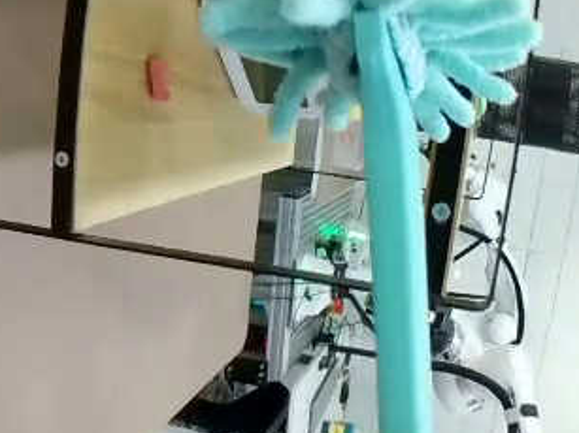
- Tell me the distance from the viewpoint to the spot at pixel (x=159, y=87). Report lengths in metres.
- The range from the camera to the spot at pixel (x=159, y=87) is 0.390 m.
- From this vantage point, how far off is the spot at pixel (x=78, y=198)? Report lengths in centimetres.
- The estimated depth of the spot at pixel (x=78, y=198) from the camera is 32.6 cm.
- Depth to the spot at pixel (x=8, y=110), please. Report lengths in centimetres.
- The camera is separated from the spot at pixel (x=8, y=110) by 49.8 cm.
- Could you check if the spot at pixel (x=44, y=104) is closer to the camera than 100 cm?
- yes
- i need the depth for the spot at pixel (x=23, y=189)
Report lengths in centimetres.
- In camera coordinates, the spot at pixel (x=23, y=189) has a depth of 53.2 cm.
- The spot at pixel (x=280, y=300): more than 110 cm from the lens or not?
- yes
